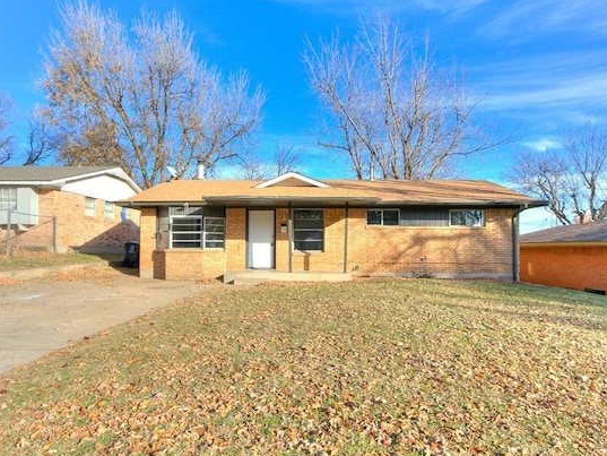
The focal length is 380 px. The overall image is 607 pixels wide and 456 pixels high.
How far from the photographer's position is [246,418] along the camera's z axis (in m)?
3.07

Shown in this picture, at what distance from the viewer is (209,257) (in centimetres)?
1274

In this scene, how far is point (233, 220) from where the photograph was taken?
13.2m

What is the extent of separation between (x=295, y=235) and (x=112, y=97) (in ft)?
62.2

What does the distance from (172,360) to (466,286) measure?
28.2 feet

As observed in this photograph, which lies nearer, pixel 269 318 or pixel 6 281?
pixel 269 318

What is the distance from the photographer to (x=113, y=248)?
20523mm

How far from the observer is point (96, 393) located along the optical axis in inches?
140

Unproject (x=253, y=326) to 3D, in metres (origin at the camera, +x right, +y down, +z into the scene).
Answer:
(-0.79, 1.57, 6.01)

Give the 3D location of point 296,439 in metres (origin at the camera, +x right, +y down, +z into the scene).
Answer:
(-0.05, 1.56, 2.75)

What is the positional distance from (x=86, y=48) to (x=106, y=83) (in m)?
2.16

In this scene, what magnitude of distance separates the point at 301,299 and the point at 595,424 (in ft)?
19.7

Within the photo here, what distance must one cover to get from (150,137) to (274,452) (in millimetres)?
26931

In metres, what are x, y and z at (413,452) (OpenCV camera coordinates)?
(0.76, 1.56, 2.58)

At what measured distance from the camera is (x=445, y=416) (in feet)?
9.96

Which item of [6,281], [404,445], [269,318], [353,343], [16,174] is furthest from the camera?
[16,174]

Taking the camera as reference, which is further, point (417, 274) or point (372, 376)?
point (417, 274)

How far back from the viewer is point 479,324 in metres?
5.94

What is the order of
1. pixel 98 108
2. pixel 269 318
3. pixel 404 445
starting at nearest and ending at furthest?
pixel 404 445 < pixel 269 318 < pixel 98 108

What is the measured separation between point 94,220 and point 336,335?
18781 mm

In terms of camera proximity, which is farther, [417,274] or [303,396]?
[417,274]

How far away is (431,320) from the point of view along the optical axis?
20.0ft

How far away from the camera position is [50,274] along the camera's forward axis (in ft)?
42.3
